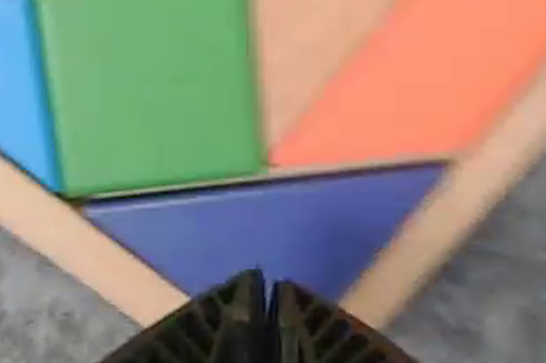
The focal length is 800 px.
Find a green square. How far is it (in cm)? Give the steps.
Pixel: (151, 73)
Opposite edges: (49, 95), (252, 70)
Span in the image = √((252 - 49)² + (95 - 70)²) = 205 px
Real span ≈ 3.6 cm
Distance = focal length · real span / span in the image = 800 · 3.6 / 205 = 14.0 cm
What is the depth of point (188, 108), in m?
0.142
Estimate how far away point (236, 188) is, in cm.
14.8
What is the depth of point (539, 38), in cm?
14.3
